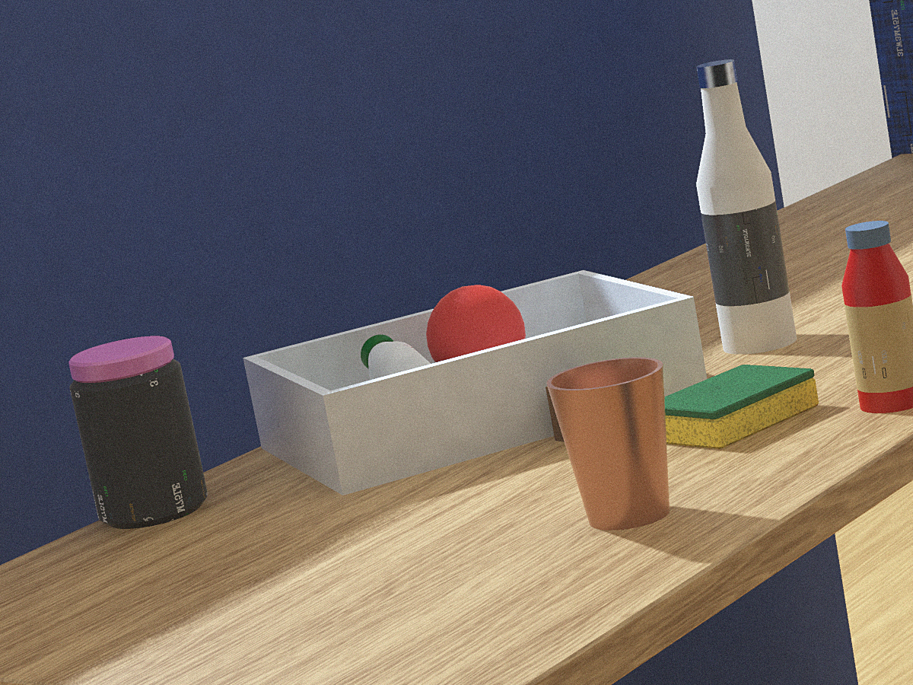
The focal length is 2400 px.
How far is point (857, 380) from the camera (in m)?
1.689
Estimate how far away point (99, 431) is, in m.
1.722
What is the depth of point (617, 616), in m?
1.361
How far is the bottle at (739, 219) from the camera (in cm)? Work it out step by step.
Physical size ≈ 23.4 cm
Opposite edges: (715, 62), (761, 352)
Size in pixels = √((761 - 715)² + (352 - 62)²) = 294 px
Depth = focal length · physical size / size in pixels = 2400 · 23.4 / 294 = 191.0 cm
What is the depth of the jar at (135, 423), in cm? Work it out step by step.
Physical size ≈ 13.8 cm
Opposite edges: (117, 341), (157, 524)
Size in pixels = √((157 - 117)² + (524 - 341)²) = 187 px
Depth = focal length · physical size / size in pixels = 2400 · 13.8 / 187 = 177.1 cm
